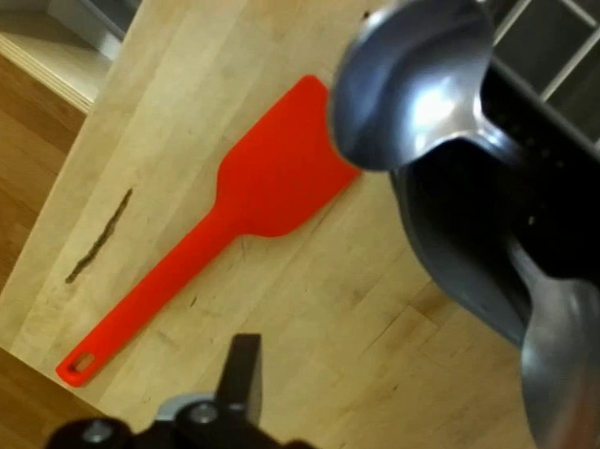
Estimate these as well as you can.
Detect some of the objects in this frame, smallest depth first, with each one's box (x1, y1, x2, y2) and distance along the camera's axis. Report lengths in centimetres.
metal spoon: [328, 0, 521, 171]; 12.0 cm
red spatula: [57, 76, 359, 386]; 31.5 cm

